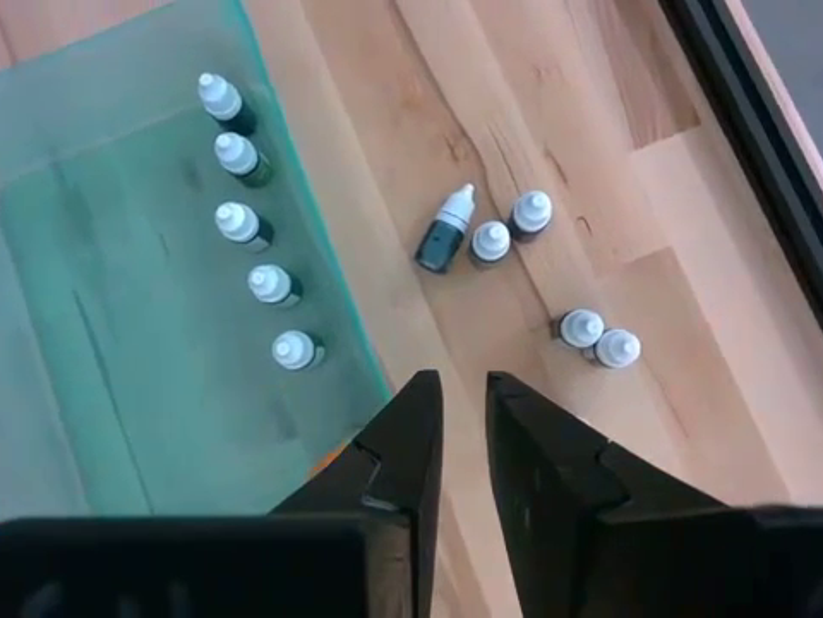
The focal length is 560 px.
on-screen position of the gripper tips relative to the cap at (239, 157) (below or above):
Below.
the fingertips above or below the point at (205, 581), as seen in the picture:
Above.
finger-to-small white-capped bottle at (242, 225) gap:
19.0 cm.
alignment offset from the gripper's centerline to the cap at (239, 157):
Left by 9.9 cm, then up by 2.8 cm.
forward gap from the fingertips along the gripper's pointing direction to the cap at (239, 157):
18.2 cm.
